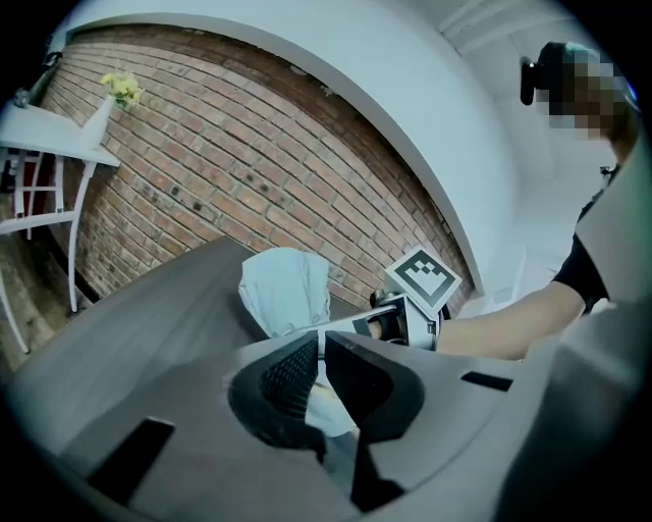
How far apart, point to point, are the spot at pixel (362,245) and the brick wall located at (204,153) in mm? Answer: 711 mm
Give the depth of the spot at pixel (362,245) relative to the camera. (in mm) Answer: 660 mm
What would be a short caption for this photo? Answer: Gripper over a grey surface, person nearby
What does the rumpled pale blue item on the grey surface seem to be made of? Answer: Soft fabric
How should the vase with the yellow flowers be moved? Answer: Hold it upright and gently
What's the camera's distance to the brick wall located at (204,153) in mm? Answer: 390 mm
